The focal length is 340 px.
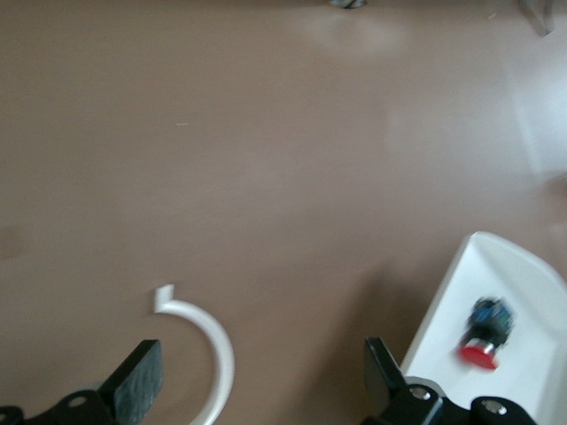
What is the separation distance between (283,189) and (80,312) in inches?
10.90

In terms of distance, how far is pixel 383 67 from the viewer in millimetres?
595

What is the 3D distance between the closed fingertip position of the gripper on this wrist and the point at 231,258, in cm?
27.0

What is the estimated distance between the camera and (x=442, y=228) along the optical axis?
61.7 centimetres

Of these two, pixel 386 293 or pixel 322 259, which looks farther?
pixel 386 293

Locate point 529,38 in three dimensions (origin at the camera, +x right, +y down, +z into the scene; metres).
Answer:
(0.610, -0.446, 0.855)

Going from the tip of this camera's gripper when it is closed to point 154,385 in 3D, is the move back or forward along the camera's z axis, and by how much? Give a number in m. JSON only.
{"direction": "back", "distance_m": 0.022}

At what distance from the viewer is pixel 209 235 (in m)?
0.418

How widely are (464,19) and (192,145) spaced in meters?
0.676

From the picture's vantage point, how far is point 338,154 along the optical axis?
20.71 inches

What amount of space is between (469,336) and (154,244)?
383mm

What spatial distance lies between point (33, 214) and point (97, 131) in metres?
0.107

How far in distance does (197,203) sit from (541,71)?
950 mm

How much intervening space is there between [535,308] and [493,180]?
1.047 ft

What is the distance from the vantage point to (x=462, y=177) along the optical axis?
0.662m

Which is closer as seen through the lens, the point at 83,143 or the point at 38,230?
the point at 38,230

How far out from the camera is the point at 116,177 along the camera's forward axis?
1.235ft

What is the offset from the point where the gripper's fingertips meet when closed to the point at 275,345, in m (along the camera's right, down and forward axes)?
(-0.003, 0.104, 0.277)

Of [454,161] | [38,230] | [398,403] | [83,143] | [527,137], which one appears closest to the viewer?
[398,403]

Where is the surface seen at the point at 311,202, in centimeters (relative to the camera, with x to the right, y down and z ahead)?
(3.6, -2.0, 49.2)

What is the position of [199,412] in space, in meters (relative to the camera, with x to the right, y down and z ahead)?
(-0.098, 0.223, 0.388)

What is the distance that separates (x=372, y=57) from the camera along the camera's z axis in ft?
1.921

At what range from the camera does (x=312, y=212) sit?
1.611ft

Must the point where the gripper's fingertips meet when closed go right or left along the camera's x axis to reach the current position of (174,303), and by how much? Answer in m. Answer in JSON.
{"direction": "left", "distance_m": 0.115}

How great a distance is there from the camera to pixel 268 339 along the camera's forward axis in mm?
438

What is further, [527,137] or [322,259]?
[527,137]

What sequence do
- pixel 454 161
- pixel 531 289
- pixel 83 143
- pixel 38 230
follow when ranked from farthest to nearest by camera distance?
pixel 454 161 > pixel 531 289 > pixel 83 143 > pixel 38 230
